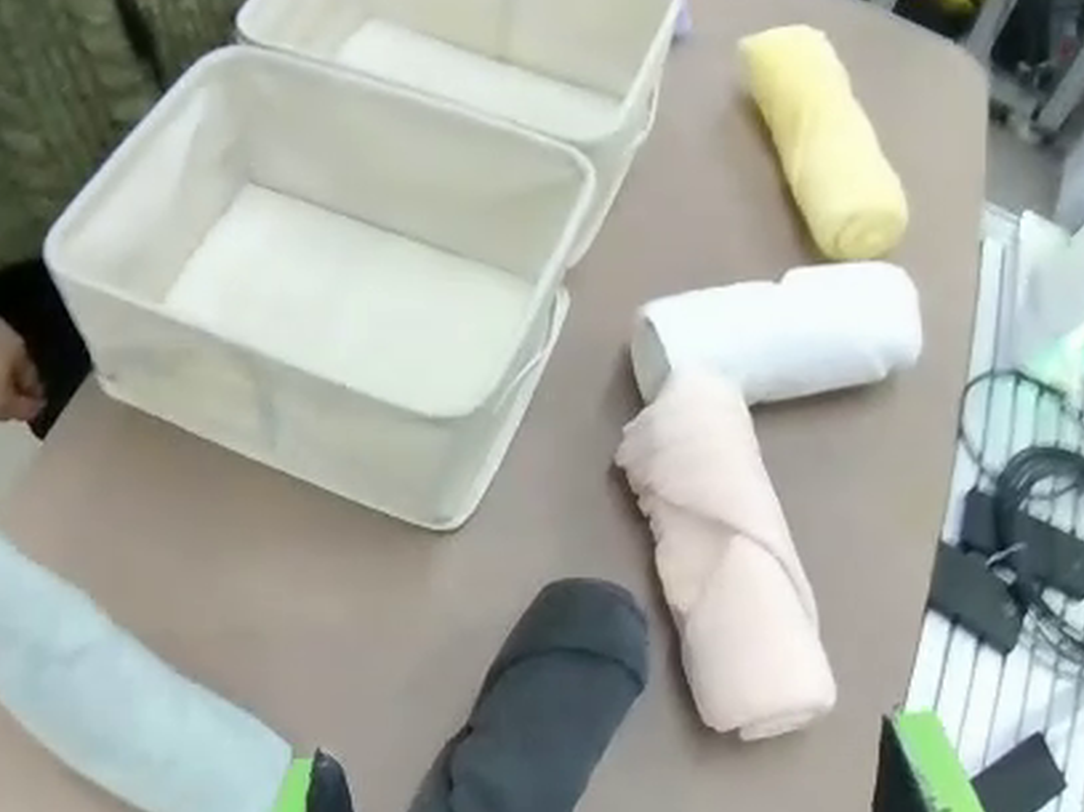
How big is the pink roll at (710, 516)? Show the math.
Real size ≈ 22.1 cm
Edges: (667, 385), (782, 734)
Size in pixels = √((782 - 667)² + (734 - 385)²) = 367 px
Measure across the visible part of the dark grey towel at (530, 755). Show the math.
Real size ≈ 7.0 cm
Edges: (468, 722), (585, 785)
Size in pixels = √((585 - 468)² + (785 - 722)²) = 133 px
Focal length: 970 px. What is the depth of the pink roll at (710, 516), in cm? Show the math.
Depth = focal length · real size / size in pixels = 970 · 22.1 / 367 = 58.4 cm
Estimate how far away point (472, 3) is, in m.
0.76
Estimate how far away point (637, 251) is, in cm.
72.6
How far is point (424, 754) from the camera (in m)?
0.55
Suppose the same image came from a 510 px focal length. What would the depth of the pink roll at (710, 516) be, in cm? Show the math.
Depth = focal length · real size / size in pixels = 510 · 22.1 / 367 = 30.7 cm
